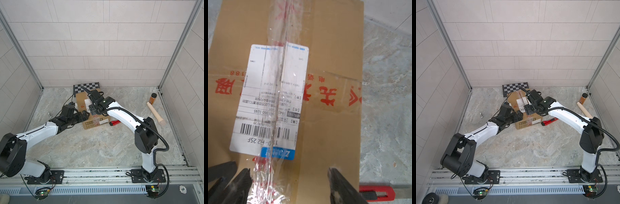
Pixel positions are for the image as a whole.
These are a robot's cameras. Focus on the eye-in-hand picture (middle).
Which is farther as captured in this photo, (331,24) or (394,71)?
(394,71)

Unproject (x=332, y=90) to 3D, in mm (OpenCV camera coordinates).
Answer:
(24, -12, 146)

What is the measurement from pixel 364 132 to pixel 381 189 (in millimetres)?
111

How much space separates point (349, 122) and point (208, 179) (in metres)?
0.150

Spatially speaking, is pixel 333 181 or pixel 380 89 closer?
pixel 333 181

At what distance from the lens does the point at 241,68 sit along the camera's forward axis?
13.6 cm

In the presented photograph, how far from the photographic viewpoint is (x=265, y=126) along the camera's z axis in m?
0.121

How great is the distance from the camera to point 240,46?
0.468 feet

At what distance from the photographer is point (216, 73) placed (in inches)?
5.09

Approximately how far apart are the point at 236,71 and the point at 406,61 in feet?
1.313

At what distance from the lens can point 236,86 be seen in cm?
13.0

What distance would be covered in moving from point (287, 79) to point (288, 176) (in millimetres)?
101

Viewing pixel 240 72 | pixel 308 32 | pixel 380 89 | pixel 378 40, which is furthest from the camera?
pixel 378 40

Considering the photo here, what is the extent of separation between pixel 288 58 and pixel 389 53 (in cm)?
31.1

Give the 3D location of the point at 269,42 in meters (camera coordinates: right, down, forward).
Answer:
(-0.055, -0.073, 0.148)

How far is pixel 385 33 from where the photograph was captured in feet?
1.188

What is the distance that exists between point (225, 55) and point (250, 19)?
0.201ft

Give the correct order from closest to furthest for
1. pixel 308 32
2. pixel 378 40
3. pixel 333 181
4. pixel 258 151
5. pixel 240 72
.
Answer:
1. pixel 333 181
2. pixel 258 151
3. pixel 240 72
4. pixel 308 32
5. pixel 378 40

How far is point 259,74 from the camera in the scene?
0.137 m

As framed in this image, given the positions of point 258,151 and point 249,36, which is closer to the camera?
point 258,151

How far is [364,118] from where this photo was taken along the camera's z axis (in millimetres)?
297

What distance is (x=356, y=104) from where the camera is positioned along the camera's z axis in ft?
0.491

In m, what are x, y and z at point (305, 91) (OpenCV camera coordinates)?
(-0.007, -0.011, 0.138)
